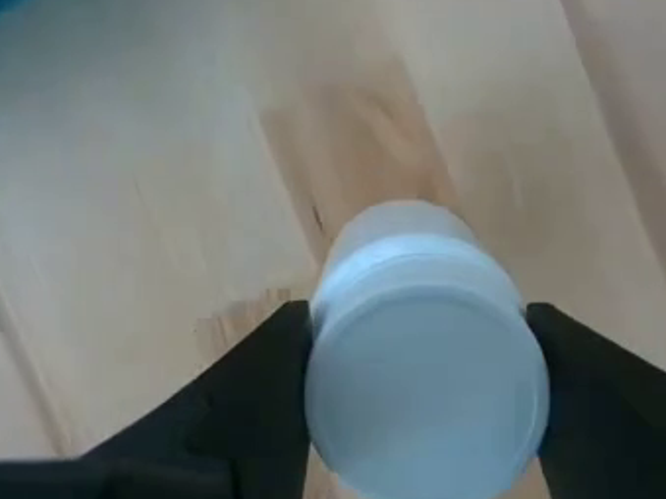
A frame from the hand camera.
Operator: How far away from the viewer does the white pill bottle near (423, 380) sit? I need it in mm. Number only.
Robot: 89
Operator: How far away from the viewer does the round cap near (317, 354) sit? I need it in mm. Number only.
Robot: 89
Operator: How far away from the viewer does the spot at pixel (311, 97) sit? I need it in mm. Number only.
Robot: 167
